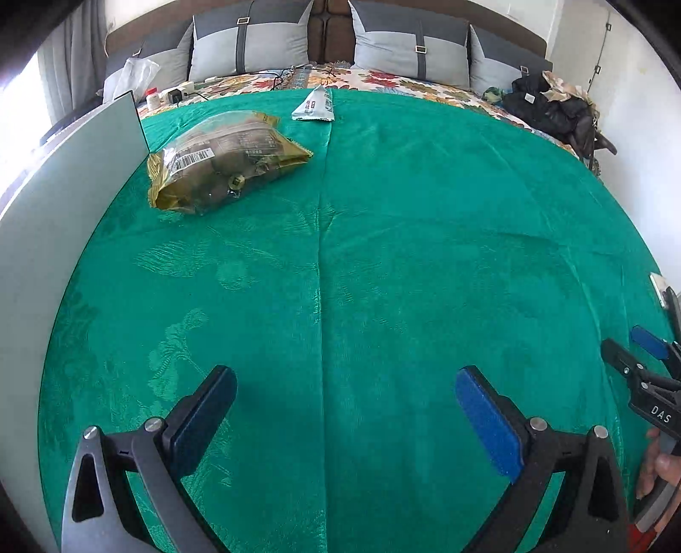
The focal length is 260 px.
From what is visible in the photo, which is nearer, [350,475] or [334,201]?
[350,475]

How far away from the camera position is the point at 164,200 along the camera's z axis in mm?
139

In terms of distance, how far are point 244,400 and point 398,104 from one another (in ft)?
1.493

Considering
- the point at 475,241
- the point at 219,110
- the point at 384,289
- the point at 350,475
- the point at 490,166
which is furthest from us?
the point at 219,110

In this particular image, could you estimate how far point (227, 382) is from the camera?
0.327 feet

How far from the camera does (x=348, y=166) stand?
0.216 metres

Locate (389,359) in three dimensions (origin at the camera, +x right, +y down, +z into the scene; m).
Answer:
(0.023, 0.034, 0.127)

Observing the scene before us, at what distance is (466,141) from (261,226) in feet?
0.988

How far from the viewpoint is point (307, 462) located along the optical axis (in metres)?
0.098

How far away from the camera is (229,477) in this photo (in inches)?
3.51

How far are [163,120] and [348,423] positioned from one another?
0.529m

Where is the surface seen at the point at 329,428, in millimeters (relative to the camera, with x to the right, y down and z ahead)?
(-7, 62, 107)

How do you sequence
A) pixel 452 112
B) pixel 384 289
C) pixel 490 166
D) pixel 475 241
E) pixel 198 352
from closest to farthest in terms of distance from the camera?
pixel 198 352
pixel 384 289
pixel 475 241
pixel 490 166
pixel 452 112

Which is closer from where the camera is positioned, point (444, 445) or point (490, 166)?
point (444, 445)

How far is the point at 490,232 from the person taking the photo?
0.187m

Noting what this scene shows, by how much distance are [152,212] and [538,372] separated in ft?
1.050

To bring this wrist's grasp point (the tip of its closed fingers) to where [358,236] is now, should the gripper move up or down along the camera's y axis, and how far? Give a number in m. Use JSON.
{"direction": "up", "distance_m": 0.071}

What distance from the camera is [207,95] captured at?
57.7cm

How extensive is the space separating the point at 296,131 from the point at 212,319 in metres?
0.235

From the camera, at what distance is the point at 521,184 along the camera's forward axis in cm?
24.4

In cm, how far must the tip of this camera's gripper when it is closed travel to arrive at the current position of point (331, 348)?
0.9

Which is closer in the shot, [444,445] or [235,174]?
[444,445]

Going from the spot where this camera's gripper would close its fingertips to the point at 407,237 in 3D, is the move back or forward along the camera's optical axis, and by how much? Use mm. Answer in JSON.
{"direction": "forward", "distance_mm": 43}

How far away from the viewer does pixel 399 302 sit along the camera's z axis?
0.146m

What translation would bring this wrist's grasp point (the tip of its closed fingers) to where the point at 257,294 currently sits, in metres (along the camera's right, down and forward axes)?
(-0.049, -0.033, 0.011)

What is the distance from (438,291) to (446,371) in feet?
0.165

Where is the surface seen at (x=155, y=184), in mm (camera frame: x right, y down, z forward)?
(-136, -77, 141)
